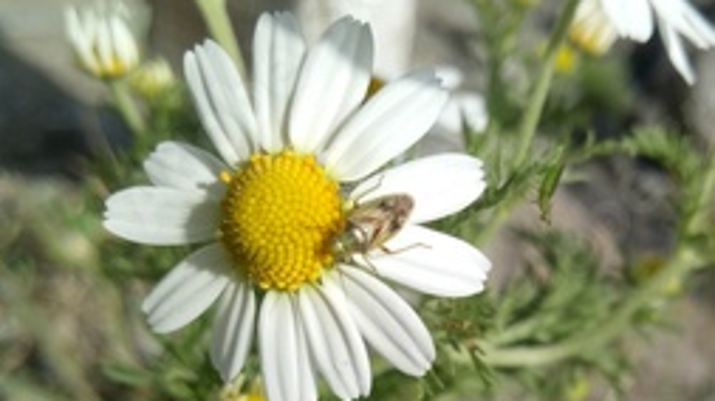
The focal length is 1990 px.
Query: What is the Euclidean distance between the white petal at (275, 74) and the yellow disc floret at (281, 218) (mm)?
Result: 12 mm
Query: What depth does the camera see the yellow disc floret at (281, 218) at?
A. 77 mm
B. 731 mm
C. 163 mm
D. 345 mm
Result: C.
Query: Find the distance between the white petal at (275, 74) and the camera.
A. 1036 mm
B. 165 mm
C. 562 mm
D. 305 mm
Result: B.
